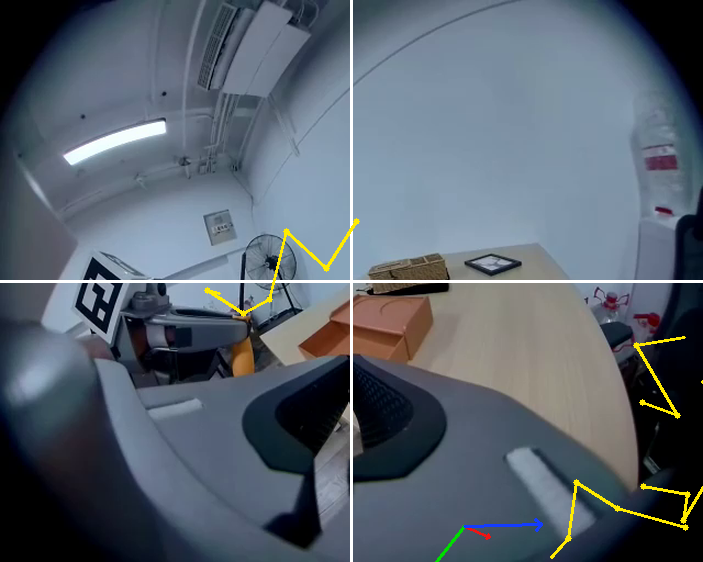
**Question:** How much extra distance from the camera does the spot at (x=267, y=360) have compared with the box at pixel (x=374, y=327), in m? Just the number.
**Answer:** 1.33

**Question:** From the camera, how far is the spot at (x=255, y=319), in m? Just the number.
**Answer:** 2.64

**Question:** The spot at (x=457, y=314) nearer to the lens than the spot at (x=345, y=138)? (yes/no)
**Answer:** yes

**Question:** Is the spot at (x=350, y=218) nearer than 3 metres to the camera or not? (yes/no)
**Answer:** yes

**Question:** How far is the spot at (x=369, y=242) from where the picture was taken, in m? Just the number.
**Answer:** 1.30

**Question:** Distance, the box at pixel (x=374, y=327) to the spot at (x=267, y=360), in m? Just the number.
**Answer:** 1.88

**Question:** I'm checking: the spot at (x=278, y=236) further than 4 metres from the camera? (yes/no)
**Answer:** no

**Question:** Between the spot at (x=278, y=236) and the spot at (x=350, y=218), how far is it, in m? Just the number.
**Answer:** 1.52

